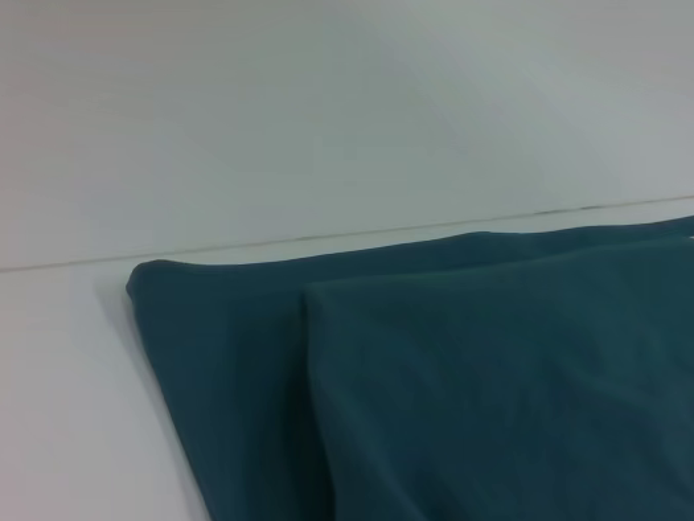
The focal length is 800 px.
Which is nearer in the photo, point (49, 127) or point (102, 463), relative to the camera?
point (102, 463)

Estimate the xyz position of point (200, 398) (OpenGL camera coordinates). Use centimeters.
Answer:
(-5.3, -5.0, -28.5)

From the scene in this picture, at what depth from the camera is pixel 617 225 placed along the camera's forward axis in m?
0.450

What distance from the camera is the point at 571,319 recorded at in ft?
1.209

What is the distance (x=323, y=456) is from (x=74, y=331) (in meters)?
0.107

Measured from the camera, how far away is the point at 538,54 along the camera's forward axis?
25.79 inches

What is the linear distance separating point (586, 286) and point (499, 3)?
0.427 meters

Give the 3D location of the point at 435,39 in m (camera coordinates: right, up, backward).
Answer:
(0.068, 0.171, -0.637)

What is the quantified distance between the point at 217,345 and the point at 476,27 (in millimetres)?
461

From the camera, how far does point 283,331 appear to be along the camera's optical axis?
32.3cm

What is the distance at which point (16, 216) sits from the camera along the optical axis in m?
0.352

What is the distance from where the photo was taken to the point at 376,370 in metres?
0.312

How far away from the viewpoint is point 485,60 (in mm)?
621

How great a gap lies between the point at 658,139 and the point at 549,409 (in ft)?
1.037

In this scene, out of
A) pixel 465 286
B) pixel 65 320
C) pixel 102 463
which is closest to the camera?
pixel 102 463

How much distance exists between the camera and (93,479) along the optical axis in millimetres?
252

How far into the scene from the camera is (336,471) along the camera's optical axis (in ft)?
0.878

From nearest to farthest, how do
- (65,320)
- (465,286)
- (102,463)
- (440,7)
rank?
(102,463) < (65,320) < (465,286) < (440,7)

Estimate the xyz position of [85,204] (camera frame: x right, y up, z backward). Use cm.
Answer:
(-12.1, 2.6, -37.0)

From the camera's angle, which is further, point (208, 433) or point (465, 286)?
point (465, 286)

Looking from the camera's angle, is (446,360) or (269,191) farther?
(269,191)

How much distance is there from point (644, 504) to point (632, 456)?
21 mm

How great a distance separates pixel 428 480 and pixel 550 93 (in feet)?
1.293
